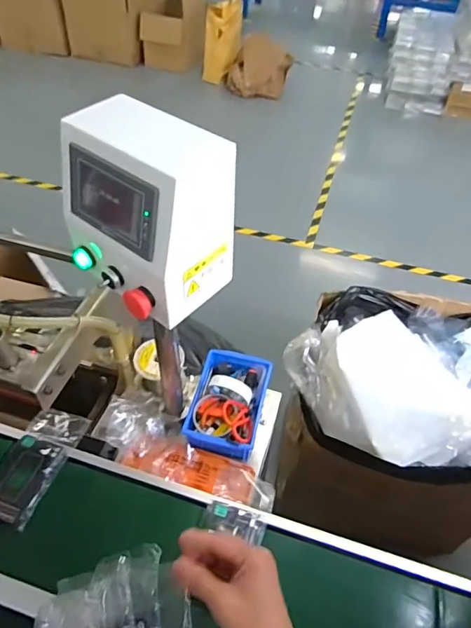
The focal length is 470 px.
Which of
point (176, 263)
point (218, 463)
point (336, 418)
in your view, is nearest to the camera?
point (176, 263)

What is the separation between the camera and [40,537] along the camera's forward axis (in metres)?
0.700

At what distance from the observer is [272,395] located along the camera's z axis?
962 mm

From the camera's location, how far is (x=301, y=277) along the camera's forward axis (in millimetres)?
2418

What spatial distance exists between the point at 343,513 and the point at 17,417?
959mm

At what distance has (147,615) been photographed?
430mm

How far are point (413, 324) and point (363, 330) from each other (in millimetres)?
239

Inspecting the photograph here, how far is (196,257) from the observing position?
54.6 centimetres

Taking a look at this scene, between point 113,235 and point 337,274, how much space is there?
6.330 feet

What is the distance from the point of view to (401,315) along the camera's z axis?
1.321 m

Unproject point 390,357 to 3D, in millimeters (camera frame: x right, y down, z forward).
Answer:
(370, 103, 1130)

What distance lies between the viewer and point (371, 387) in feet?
3.533

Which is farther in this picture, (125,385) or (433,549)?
(433,549)

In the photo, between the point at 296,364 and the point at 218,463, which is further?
the point at 296,364

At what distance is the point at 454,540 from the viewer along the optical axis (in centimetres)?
132.2

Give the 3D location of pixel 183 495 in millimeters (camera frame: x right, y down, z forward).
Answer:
(-81, 288, 746)

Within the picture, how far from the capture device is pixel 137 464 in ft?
2.784

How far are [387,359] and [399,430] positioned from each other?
0.176 metres

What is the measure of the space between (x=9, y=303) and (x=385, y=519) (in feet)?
3.857

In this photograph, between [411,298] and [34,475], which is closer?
[34,475]

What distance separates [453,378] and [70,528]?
891 mm

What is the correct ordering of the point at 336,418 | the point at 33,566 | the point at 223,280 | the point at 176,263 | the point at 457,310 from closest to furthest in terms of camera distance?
the point at 176,263 → the point at 223,280 → the point at 33,566 → the point at 336,418 → the point at 457,310

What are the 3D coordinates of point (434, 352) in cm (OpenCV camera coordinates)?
(51.3, 10.0, 121.4)
